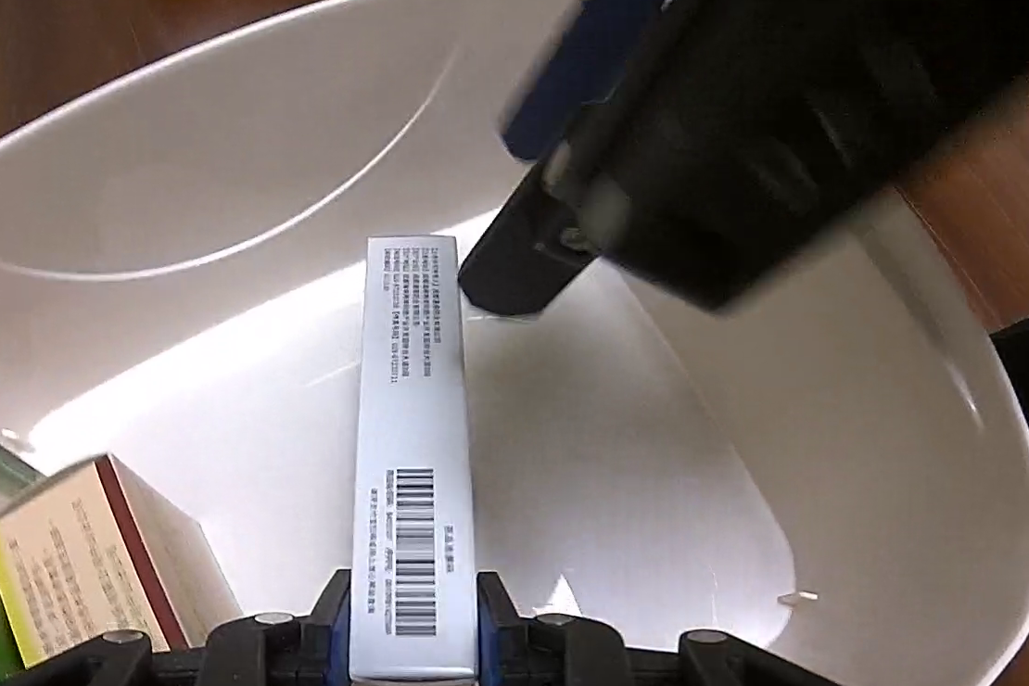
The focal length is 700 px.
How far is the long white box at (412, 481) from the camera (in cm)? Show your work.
Real size: about 2.3 cm
Edges: (355, 481), (470, 481)
Size in the image = 470 - 355 = 115 px
Distance from the camera = focal length * real size / size in the image = 700 * 2.3 / 115 = 14.0 cm
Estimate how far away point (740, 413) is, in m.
0.246
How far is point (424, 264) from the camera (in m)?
0.169
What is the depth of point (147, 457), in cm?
23.7
